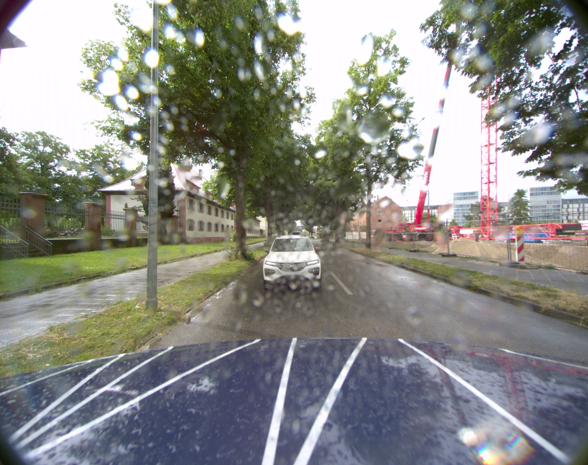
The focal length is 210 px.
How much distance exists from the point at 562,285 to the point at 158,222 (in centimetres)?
2813

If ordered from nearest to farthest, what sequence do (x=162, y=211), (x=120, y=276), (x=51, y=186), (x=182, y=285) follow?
(x=182, y=285)
(x=120, y=276)
(x=162, y=211)
(x=51, y=186)

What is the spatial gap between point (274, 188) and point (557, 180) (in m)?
19.5

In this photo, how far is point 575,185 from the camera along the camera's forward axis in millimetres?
5417

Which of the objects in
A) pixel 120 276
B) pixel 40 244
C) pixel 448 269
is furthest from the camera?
pixel 40 244

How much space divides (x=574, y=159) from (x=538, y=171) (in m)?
0.74

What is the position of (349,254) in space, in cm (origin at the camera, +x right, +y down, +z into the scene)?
(428, 156, 1625)

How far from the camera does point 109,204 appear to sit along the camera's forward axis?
91.4 feet

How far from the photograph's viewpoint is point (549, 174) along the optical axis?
506 cm

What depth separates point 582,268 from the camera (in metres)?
21.8

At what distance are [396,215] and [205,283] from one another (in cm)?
6482

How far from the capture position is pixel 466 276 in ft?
23.6

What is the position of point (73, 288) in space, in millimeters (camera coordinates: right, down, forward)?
(-6232, 1494, 5802)

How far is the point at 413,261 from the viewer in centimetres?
1070

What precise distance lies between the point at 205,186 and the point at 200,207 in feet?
45.9

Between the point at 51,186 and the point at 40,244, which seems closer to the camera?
the point at 40,244

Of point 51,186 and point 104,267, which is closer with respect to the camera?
point 104,267

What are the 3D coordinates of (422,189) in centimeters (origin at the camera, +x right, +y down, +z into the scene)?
(2725, -973, 4436)

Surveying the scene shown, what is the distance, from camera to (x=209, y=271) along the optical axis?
342 inches

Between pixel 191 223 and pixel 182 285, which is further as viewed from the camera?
pixel 191 223

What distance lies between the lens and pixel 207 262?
11.3 metres

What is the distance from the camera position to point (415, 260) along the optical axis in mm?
10896

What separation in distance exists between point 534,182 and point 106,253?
20.9 metres
